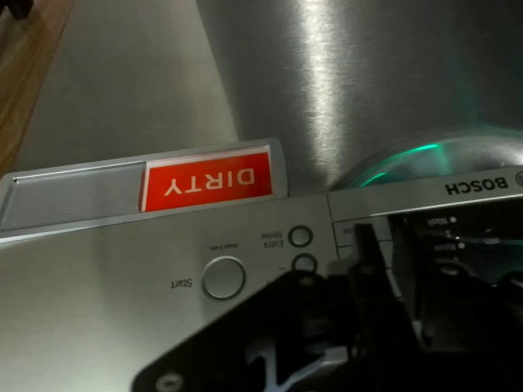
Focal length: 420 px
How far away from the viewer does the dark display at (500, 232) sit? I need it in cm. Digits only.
22.1

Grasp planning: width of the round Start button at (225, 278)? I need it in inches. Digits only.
0.9

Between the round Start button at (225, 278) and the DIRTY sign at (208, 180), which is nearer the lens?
round Start button

